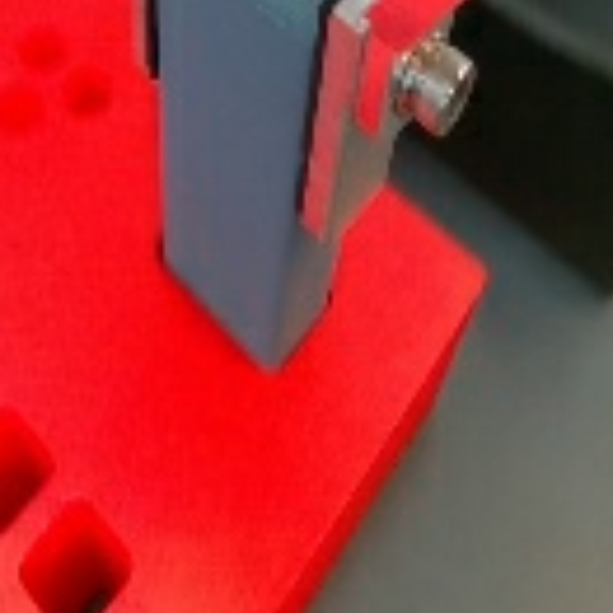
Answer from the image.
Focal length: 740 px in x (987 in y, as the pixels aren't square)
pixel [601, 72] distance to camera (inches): 9
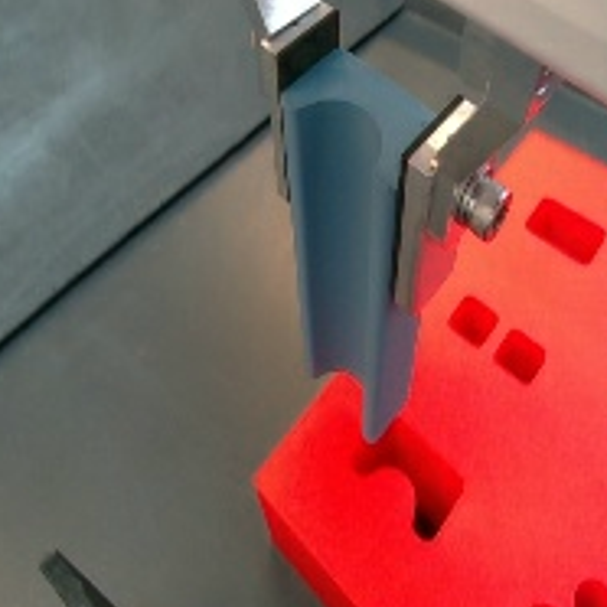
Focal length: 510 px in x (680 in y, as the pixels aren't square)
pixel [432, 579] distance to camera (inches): 7
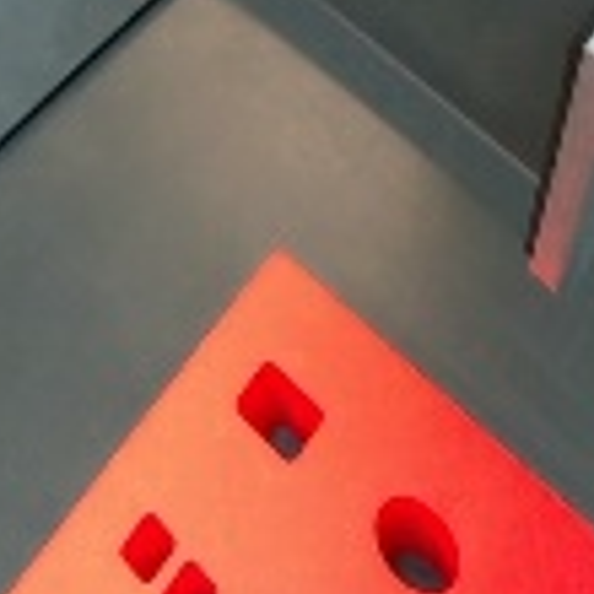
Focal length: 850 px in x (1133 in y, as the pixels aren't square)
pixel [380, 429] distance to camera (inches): 14
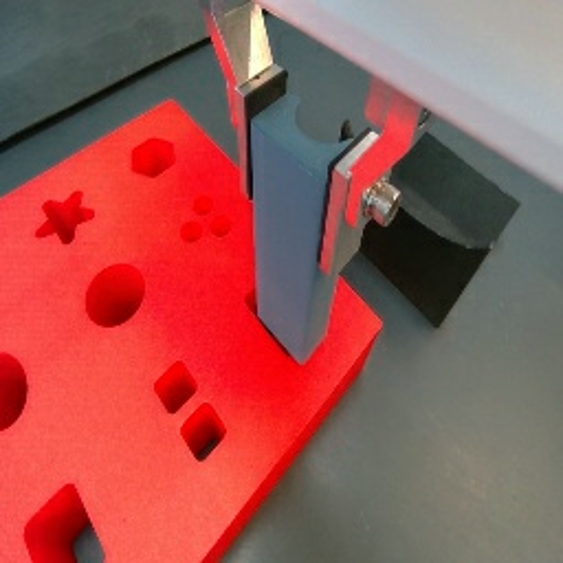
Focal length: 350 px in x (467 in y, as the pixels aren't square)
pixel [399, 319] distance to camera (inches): 11
